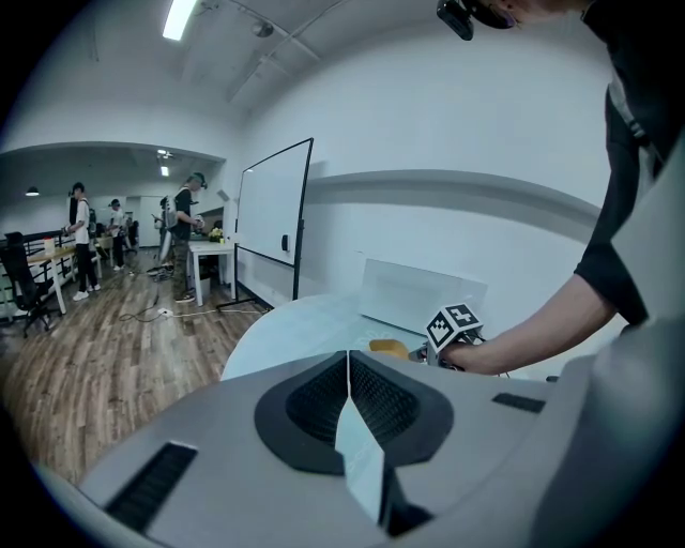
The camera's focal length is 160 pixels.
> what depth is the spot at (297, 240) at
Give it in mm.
Approximately 1027 millimetres.
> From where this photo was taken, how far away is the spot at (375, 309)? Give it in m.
Approximately 0.644 metres.
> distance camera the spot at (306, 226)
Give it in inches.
Approximately 55.7 inches.
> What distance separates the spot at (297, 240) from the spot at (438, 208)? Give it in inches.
Approximately 34.7 inches.
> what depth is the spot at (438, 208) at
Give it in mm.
Approximately 801 millimetres.
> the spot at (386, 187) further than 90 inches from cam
No.
